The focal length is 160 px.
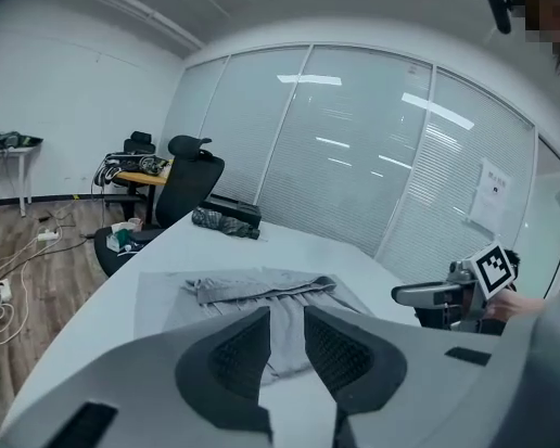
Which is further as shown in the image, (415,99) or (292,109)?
(292,109)

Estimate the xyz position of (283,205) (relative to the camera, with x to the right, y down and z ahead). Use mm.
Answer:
(31, -154, 1357)

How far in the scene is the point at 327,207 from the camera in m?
1.21

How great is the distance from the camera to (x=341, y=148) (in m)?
1.12

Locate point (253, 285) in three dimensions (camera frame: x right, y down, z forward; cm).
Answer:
(-5.4, 12.5, 31.5)

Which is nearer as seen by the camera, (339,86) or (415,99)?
(415,99)

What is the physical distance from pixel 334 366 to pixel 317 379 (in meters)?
0.19

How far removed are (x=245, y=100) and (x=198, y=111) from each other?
77.8 cm

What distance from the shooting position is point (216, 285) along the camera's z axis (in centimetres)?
27.2

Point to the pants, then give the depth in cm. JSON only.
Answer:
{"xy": [262, 290], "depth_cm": 31.8}

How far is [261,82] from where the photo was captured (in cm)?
135.0

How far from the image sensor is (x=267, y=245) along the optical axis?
1.957 feet

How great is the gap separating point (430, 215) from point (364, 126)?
2.604ft

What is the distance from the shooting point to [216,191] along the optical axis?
1.67m

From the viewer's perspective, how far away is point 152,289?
9.24 inches

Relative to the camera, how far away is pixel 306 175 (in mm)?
1252

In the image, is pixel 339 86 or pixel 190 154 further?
pixel 339 86

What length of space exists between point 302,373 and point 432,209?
1.27 meters
